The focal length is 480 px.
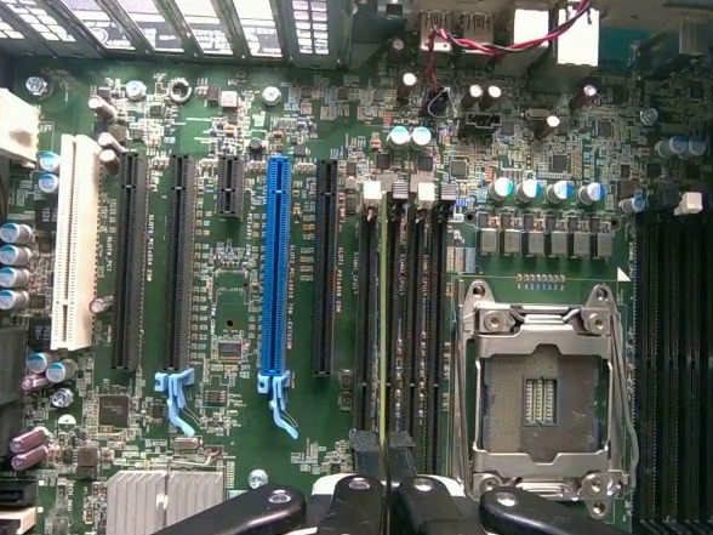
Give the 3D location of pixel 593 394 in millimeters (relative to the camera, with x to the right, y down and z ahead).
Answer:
(105, 56, 209)

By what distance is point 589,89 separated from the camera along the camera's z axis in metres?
0.204

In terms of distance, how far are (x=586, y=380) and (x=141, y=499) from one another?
195 mm

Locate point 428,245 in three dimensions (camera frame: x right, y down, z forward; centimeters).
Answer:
(3.1, -1.0, 20.8)

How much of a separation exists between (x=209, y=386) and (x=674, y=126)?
0.241 metres

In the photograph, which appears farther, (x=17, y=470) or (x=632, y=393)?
(x=632, y=393)

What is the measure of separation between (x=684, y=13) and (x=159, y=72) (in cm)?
22.1

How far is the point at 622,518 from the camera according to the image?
0.210 metres

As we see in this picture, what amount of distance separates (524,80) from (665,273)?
0.353 ft

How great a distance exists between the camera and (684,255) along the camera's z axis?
8.41 inches

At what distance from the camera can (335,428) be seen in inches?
8.09

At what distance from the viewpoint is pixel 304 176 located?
0.209m

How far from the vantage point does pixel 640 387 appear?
0.689 feet

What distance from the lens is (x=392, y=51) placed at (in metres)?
0.206

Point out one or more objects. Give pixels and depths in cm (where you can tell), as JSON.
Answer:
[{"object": "ram", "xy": [383, 312]}, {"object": "open CPU socket", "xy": [541, 396], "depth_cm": 20.8}]

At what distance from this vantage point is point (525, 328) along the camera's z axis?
20.4cm
